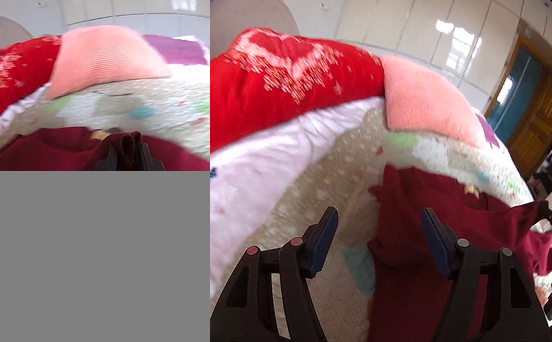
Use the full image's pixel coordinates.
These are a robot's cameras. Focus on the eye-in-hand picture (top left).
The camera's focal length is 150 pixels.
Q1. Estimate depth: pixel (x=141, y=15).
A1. 170.4 cm

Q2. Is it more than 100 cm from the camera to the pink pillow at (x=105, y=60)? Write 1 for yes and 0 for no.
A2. 0

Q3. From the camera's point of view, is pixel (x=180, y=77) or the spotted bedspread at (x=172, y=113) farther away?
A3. pixel (x=180, y=77)

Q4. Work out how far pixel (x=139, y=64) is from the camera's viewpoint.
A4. 44.5 cm

